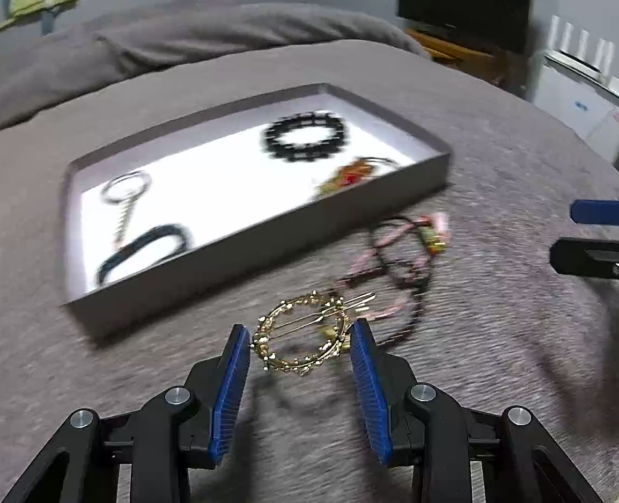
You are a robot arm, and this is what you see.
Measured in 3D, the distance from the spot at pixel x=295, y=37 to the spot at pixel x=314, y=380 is 766 millimeters.
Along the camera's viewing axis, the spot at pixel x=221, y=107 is 306 millimeters out.
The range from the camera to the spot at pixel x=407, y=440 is 66 millimeters.
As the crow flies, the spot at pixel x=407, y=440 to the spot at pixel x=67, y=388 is 174 millimeters.
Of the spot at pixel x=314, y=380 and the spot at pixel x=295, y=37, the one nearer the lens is the spot at pixel x=314, y=380.
